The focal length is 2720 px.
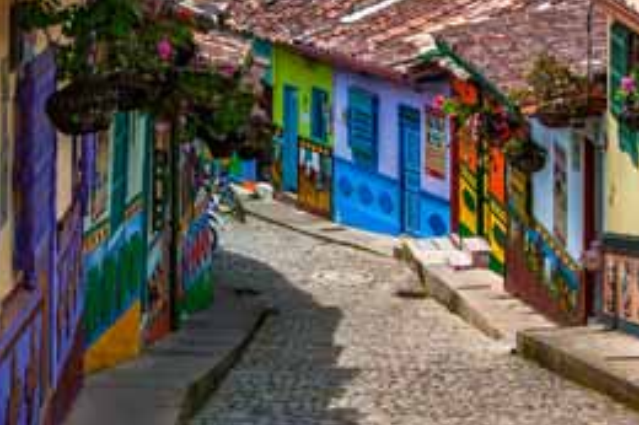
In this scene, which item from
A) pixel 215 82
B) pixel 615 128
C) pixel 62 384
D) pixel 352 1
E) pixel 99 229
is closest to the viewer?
pixel 215 82

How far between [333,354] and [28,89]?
9377 mm

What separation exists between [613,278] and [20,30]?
10.8m

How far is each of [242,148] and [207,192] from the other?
15.2m

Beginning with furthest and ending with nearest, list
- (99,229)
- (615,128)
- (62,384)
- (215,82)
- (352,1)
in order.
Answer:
(352,1) > (615,128) > (99,229) > (62,384) > (215,82)

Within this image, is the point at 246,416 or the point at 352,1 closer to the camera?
the point at 246,416

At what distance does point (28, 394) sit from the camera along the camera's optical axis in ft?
43.0

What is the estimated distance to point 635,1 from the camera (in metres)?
18.6

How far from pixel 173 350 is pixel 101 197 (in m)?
1.92

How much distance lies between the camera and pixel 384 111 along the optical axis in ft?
124

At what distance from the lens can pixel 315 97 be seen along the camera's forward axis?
134 ft

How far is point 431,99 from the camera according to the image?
118ft

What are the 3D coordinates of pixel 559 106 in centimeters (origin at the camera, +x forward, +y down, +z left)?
(2304, -90, -203)

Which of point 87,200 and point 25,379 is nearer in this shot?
point 25,379

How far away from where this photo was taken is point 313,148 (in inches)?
1631

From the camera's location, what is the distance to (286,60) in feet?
140

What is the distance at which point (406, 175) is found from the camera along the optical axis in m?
37.4

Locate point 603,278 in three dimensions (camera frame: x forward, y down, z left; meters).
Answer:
(23.39, 0.57, -2.44)

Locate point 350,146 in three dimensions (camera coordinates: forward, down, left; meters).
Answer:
(39.60, -0.97, -0.45)

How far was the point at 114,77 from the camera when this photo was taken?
40.1 feet

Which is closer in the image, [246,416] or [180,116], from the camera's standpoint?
[180,116]

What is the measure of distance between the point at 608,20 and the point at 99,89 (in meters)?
11.7

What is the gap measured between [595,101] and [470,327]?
14.4 ft
